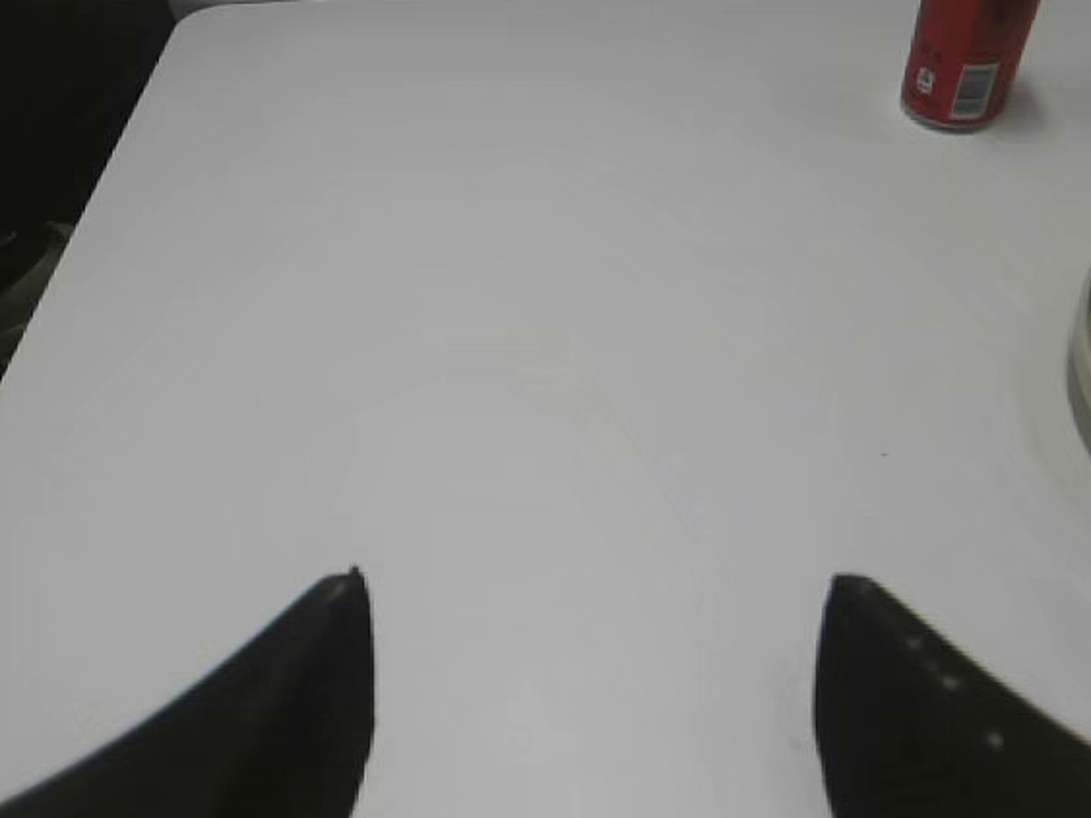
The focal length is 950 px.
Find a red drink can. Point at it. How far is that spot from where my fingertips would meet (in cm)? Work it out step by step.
Where the fingertips would meet: pixel (592, 652), depth ~ 12.0 cm
Red drink can: pixel (981, 0), depth ~ 47.9 cm
Forward = object depth - fingertip depth = 47.9 - 12.0 = 35.9 cm
Right of the fingertips ~ 20.0 cm
Down from the fingertips ~ -22.9 cm
Total distance = sqrt(forward**2 + right**2 + down**2) = sqrt(35.9**2 + 20.0**2 + (-22.9)**2) = 47.0 cm
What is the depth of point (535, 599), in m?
0.364
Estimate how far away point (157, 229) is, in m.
0.518
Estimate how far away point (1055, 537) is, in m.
0.370
